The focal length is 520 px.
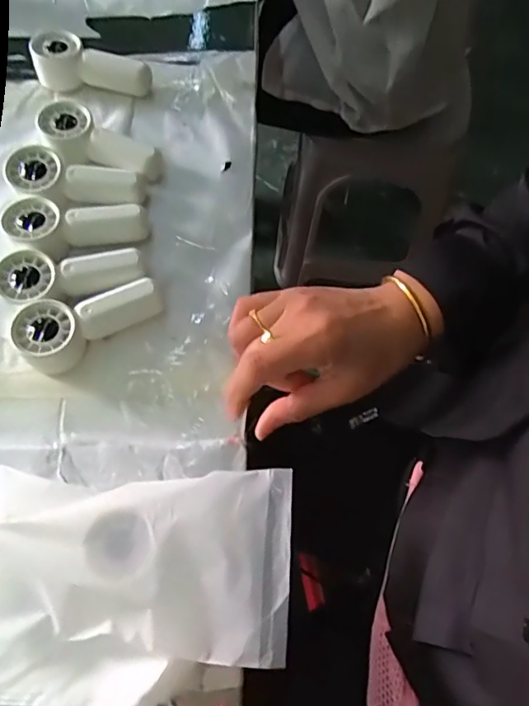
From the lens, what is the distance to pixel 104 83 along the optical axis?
0.498 m

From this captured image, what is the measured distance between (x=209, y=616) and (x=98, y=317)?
0.219 metres

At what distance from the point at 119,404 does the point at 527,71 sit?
1485mm

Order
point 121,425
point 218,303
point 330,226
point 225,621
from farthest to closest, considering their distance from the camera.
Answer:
point 330,226 → point 218,303 → point 121,425 → point 225,621

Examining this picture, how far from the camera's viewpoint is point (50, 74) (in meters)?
0.498

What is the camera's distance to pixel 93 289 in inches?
15.84

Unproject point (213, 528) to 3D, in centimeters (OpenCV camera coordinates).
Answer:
(-3.0, 10.5, 31.3)

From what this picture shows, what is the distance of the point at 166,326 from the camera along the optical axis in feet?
1.348

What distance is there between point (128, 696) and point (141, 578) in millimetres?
67

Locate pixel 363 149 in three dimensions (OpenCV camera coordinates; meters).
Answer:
(0.165, -0.338, 0.866)

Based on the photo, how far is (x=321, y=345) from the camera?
311 millimetres

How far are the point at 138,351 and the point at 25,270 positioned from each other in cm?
10.3

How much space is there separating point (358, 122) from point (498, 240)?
49.9cm

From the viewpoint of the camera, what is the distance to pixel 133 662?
0.308 meters

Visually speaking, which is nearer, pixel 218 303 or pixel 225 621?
pixel 225 621

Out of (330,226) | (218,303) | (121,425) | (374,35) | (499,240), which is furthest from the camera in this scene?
(330,226)

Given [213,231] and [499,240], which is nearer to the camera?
[499,240]

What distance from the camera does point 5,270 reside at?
39.4 centimetres

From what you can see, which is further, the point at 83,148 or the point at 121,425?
the point at 83,148

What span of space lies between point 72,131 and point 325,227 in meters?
0.928

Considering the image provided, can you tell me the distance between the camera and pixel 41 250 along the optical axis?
0.406 m

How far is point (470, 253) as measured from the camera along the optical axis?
344 millimetres

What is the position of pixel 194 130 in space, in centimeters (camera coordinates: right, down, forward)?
(-6.7, -21.1, 49.4)
